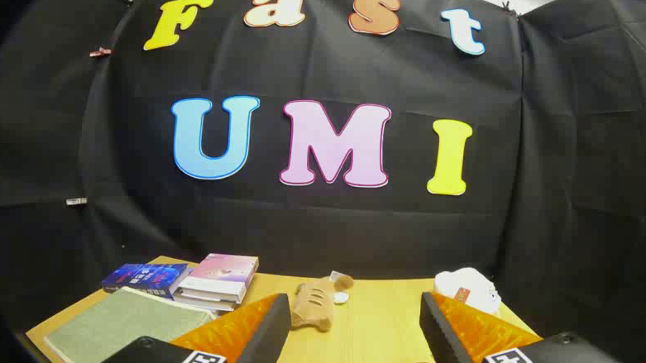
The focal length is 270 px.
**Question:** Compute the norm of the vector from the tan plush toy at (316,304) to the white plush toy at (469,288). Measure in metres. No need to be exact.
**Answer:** roughly 0.35 m

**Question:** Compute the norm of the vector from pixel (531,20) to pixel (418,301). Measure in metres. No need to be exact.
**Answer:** roughly 1.41 m

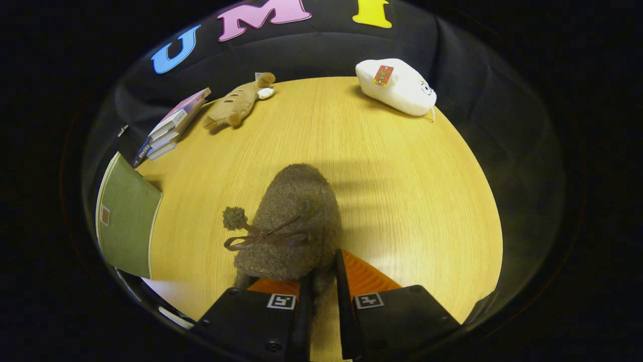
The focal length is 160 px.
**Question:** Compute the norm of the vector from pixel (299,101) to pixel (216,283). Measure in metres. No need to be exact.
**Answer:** roughly 0.45 m

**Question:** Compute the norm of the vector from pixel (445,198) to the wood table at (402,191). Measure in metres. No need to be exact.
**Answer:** roughly 0.07 m

